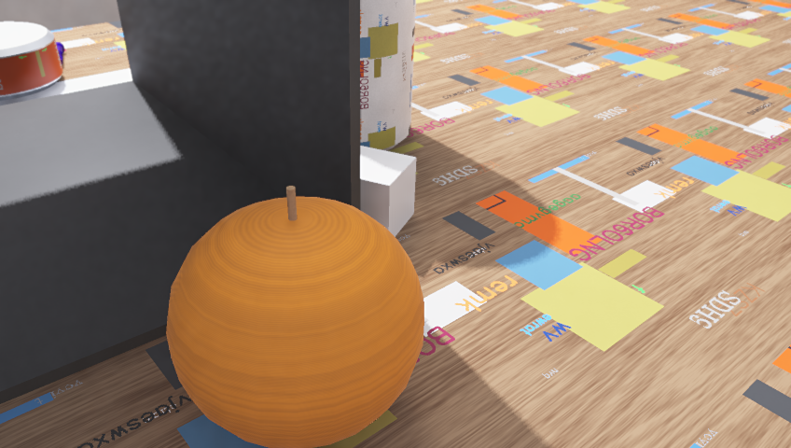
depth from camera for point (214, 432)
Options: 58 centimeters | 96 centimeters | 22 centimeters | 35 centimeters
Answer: 22 centimeters
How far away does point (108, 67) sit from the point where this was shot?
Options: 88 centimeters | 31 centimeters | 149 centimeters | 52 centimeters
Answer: 52 centimeters
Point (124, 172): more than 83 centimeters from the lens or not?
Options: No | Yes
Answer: No
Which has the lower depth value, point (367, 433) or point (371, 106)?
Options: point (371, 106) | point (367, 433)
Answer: point (367, 433)
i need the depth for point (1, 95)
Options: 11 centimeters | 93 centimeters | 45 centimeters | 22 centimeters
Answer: 45 centimeters
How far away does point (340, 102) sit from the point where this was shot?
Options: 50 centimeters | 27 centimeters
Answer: 27 centimeters
